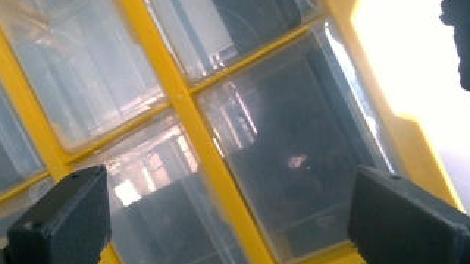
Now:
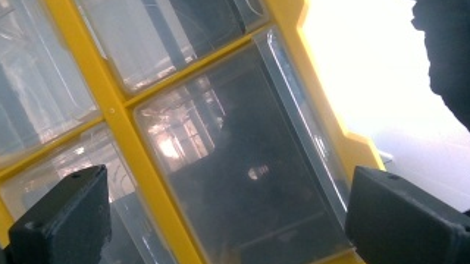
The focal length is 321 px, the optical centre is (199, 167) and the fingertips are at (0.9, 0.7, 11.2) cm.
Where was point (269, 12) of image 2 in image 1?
[324, 5]
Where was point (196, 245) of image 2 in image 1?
[254, 219]
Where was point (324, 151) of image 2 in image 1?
[376, 130]
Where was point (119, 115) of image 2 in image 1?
[185, 101]
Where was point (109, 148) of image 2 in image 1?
[176, 131]
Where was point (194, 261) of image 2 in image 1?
[252, 234]
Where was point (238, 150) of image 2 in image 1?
[295, 129]
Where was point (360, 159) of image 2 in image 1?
[410, 137]
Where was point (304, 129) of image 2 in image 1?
[358, 109]
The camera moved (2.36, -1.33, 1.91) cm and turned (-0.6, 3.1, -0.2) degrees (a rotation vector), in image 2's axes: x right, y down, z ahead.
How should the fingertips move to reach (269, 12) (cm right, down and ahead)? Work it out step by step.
In image 1: (324, 5)
Lens distortion: small
Corrected for the turn = (324, 5) rotated by (0.6, -3.1, 0.2) degrees = (306, 4)
Disparity in x = 306 − 269 = 37 px
Pixels from centre = 306 − 199 = 107 px
Depth = (focal length × move right − pixels from centre × move ahead) / disparity = (321 × 2.36 − 107 × 1.91) / 37 = (757.56 − 204.37) / 37 = 553.19 / 37 = 15.0 cm
Right of the camera = (x − centre x) × depth / focal length = (269 − 199) × 15.0 / 321 = 3.3 cm
Down from the camera = (y − centre y) × depth / focal length = (12 − 167) × 15.0 / 321 = -7.2 cm
From the fingertips = (right, down, depth) − fingertips = (3.3, -7.2, 15.0) − (0.9, 0.7, 11.2) = (2.4, -7.9, 3.8) cm
Would the fingertips close on that exact spot? no
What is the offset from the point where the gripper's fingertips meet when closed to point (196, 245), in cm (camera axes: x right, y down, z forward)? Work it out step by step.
In image 1: (254, 219)
Lens distortion: small
Corrected for the turn = (254, 219) rotated by (0.6, -3.1, 0.2) degrees = (236, 215)
Disparity in x = 236 − 196 = 40 px
Pixels from centre = 236 − 199 = 37 px
Depth = (focal length × move right − pixels from centre × move ahead) / disparity = (321 × 2.36 − 37 × 1.91) / 40 = (757.56 − 70.67) / 40 = 686.89 / 40 = 17.2 cm
Right of the camera = (x − centre x) × depth / focal length = (196 − 199) × 17.2 / 321 = -0.2 cm
Down from the camera = (y − centre y) × depth / focal length = (245 − 167) × 17.2 / 321 = 4.2 cm
From the fingertips = (right, down, depth) − fingertips = (-0.2, 4.2, 17.2) − (0.9, 0.7, 11.2) = (-1.1, 3.5, 6.0) cm
Would the fingertips close on that exact spot? no
